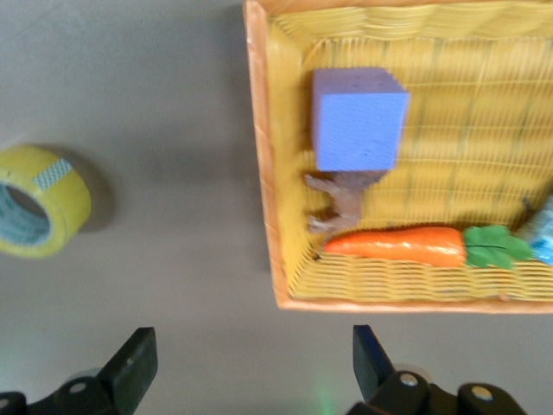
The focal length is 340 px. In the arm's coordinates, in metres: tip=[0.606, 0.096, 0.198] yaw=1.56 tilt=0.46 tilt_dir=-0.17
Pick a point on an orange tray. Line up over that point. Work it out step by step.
Orange tray: pixel (263, 173)
Spot straight below the gripper: (275, 196)
Error right in the picture ~ -0.008 m
Error up in the picture ~ 0.021 m
Picture right, in the arm's axes = (cos(yaw), sin(yaw)) = (cos(1.56), sin(1.56)) = (0.011, 1.000)
Picture up, in the arm's axes = (-sin(yaw), cos(yaw)) = (-1.000, 0.011)
Move = error right * picture right + error up * picture up = -0.008 * (0.011, 1.000) + 0.021 * (-1.000, 0.011) = (-0.021, -0.008) m
New position = tip + move = (0.606, 0.096) + (-0.021, -0.008) = (0.585, 0.088) m
Distance to move = sqrt((-0.021)**2 + (-0.008)**2) = 0.022 m
Lined up to begin with (within 0.02 m)? 0.022 >= 0.02, so no
